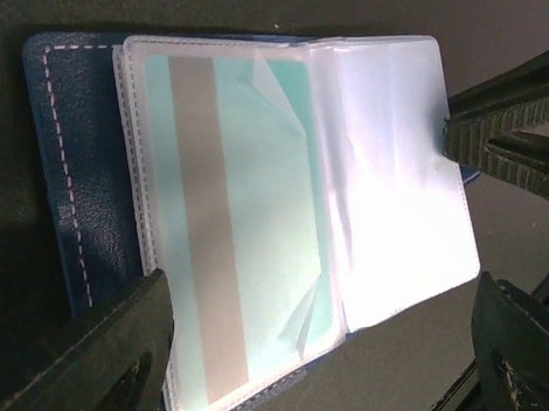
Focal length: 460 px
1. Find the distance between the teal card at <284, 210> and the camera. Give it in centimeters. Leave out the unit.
13.1
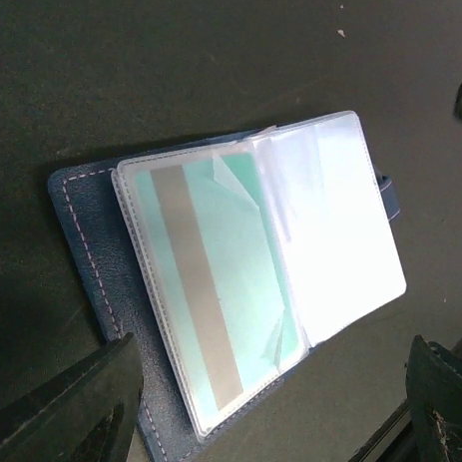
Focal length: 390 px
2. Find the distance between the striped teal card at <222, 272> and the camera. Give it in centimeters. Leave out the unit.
14.0
